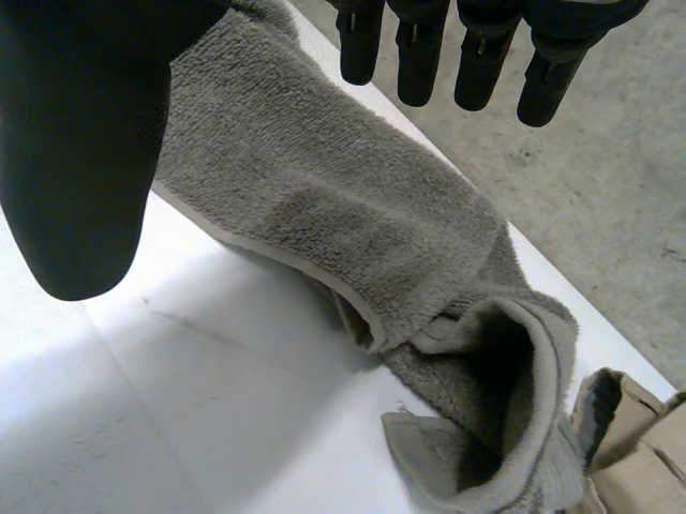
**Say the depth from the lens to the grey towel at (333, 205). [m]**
0.248

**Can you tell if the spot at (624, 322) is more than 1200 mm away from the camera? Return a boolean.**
false

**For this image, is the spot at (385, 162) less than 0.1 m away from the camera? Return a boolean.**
false

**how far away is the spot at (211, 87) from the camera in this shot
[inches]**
9.2

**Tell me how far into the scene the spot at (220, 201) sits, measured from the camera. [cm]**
23.0

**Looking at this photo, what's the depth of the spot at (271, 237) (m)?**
0.219

